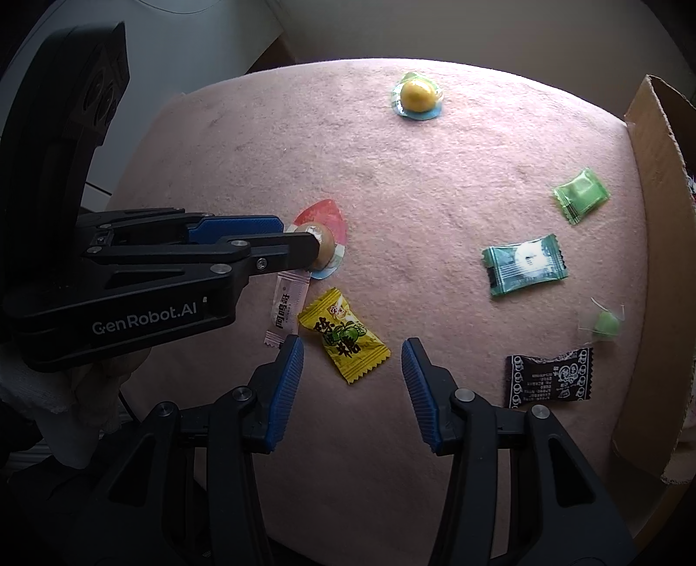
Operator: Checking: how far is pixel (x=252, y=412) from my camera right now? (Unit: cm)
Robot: 7.1 cm
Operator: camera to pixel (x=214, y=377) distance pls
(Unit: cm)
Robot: 16.8 cm
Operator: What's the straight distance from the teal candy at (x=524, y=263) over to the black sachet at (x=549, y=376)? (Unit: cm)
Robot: 6.1 cm
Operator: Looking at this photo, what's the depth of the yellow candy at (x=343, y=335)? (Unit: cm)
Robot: 14.0 cm
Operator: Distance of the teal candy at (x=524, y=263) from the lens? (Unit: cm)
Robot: 12.0 cm
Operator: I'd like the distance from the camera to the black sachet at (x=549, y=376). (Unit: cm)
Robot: 10.0 cm
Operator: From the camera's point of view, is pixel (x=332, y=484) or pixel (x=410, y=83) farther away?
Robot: Pixel (x=410, y=83)
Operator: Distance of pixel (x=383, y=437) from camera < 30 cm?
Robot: Yep
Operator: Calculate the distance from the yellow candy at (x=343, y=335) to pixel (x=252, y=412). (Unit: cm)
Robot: 7.4 cm
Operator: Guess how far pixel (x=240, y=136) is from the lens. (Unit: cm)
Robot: 21.8 cm
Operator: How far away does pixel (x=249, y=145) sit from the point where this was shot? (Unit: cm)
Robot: 20.9 cm
